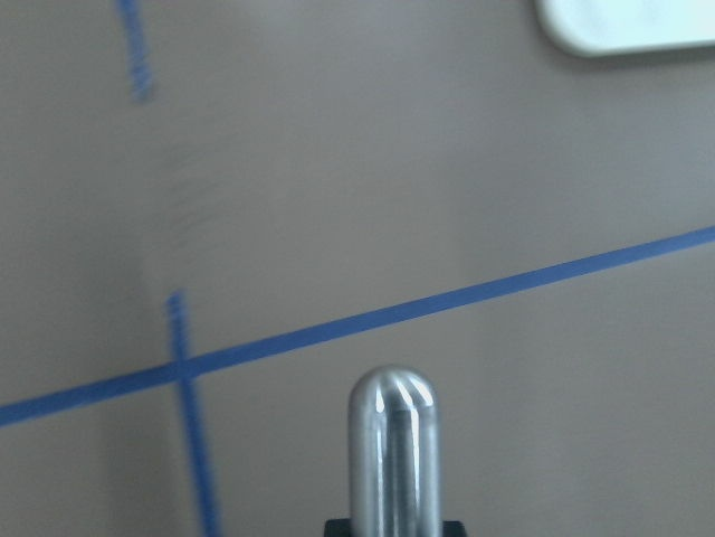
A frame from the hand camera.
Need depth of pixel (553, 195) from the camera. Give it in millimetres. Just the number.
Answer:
315
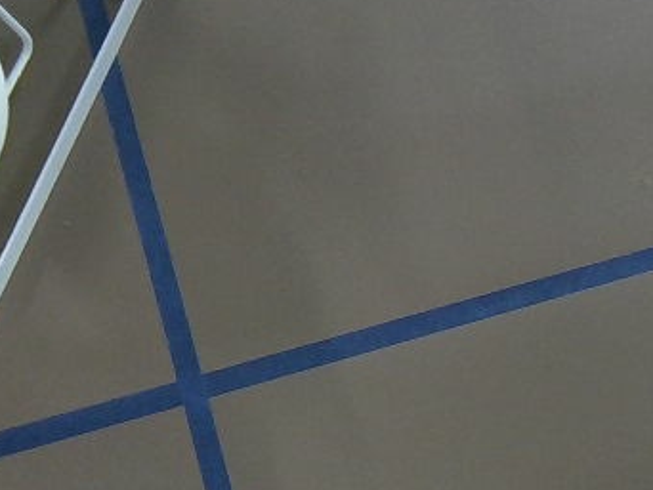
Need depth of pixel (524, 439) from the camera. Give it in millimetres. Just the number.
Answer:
356
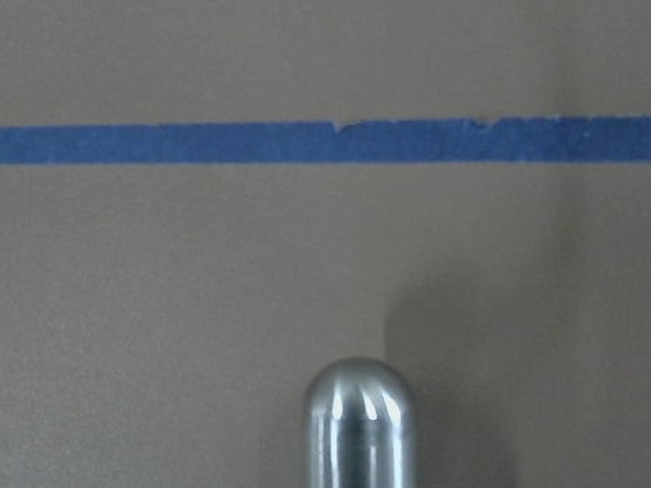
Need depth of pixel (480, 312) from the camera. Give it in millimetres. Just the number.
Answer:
150
